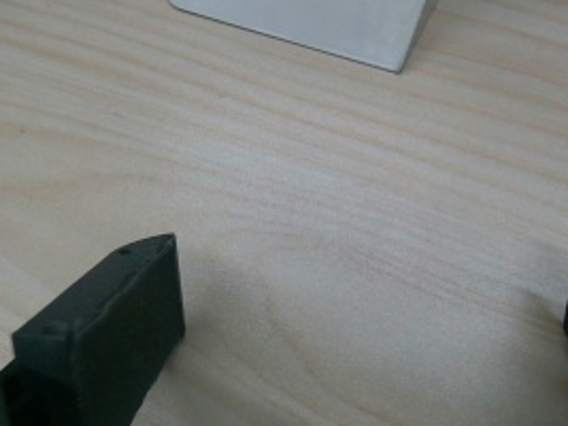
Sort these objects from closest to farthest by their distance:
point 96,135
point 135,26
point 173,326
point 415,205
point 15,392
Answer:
1. point 15,392
2. point 173,326
3. point 415,205
4. point 96,135
5. point 135,26

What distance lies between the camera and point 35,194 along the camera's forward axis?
0.12m

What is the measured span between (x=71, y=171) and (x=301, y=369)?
3.13 inches

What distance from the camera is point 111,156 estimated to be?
128mm

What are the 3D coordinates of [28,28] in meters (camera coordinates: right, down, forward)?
(-0.081, -0.059, 0.158)

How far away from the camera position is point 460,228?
108 millimetres

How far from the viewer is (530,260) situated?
0.335ft

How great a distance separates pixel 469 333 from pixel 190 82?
0.10 meters

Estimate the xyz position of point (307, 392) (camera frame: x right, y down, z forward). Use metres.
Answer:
(0.005, 0.036, 0.092)

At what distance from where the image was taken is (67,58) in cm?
15.0

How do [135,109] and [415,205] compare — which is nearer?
[415,205]

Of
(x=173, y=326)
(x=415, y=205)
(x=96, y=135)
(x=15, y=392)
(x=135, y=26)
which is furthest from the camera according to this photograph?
(x=135, y=26)

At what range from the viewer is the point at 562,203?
109 mm

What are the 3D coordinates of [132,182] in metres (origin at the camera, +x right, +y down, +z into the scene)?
(-0.038, -0.008, 0.123)

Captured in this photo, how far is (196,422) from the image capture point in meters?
0.09

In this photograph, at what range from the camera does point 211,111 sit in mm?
134

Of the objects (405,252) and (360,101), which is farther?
(360,101)

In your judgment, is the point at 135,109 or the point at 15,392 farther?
the point at 135,109

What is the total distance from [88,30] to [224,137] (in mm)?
66

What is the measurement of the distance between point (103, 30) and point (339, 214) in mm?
101

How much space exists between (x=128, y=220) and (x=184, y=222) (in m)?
0.01

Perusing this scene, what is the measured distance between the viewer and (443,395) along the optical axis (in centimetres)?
8.9

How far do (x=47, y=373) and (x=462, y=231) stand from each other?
0.289 feet
